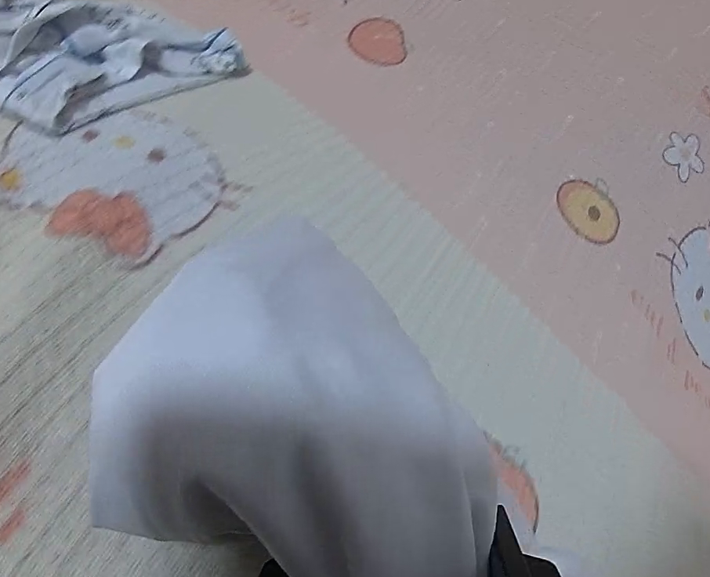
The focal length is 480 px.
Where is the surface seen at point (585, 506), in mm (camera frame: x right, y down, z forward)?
(112, 103, 197)

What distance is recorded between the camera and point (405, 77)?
398 millimetres

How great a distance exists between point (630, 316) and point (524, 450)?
0.22 metres

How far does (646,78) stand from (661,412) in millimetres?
315

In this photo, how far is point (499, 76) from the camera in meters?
0.40

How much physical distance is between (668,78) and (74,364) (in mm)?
510

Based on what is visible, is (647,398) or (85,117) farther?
(647,398)

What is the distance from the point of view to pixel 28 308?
13.4cm

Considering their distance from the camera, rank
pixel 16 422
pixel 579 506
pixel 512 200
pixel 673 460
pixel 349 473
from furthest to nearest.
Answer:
pixel 512 200 → pixel 673 460 → pixel 579 506 → pixel 16 422 → pixel 349 473

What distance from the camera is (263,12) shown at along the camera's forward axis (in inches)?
14.71

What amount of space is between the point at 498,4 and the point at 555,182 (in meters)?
0.19

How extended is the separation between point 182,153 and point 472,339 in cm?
17.0

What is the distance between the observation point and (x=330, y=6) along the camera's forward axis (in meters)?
0.40

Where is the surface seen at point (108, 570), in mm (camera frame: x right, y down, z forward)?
(-68, 69, 98)

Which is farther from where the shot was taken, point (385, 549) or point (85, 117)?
point (85, 117)

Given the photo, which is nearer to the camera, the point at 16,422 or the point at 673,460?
the point at 16,422

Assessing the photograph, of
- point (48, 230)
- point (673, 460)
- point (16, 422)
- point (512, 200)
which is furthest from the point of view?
point (512, 200)

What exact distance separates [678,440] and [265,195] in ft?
1.11

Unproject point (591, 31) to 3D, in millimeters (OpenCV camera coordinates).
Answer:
(211, -259, 376)

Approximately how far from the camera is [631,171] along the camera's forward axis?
38.4 cm

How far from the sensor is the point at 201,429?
80 millimetres

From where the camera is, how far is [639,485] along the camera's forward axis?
0.23 metres

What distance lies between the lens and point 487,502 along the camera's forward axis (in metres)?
0.09
